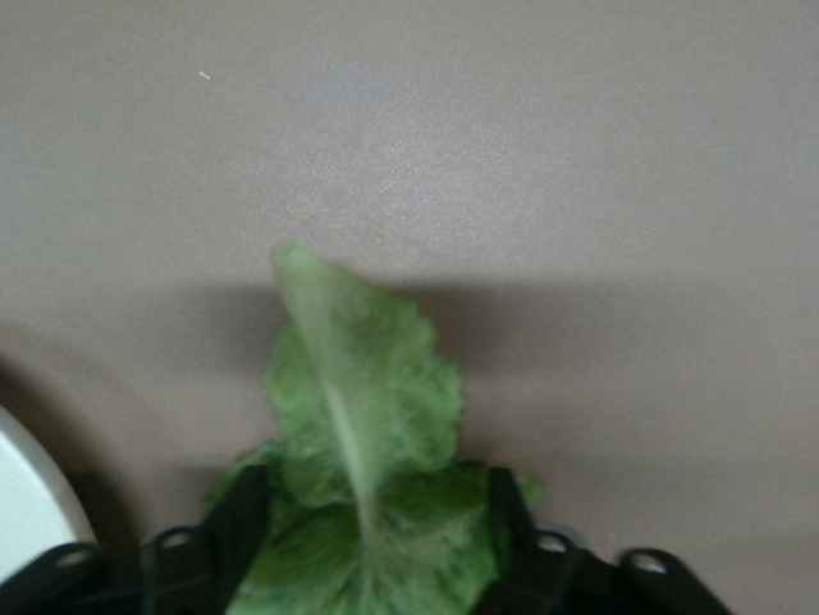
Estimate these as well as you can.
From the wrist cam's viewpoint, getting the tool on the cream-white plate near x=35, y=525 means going down.
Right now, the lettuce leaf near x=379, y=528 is two centimetres from the gripper tips.
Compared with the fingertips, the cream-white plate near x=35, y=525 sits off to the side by eleven centimetres to the left.
